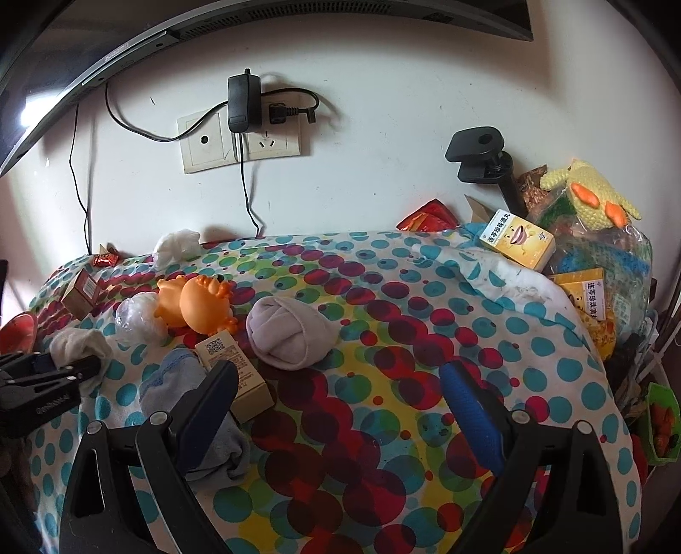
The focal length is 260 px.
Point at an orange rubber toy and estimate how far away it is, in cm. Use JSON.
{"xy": [200, 302], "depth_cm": 19.3}
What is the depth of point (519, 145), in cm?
29.7
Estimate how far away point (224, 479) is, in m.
0.108
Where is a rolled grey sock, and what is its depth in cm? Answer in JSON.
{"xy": [290, 336], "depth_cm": 17.1}
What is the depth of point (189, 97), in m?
0.240
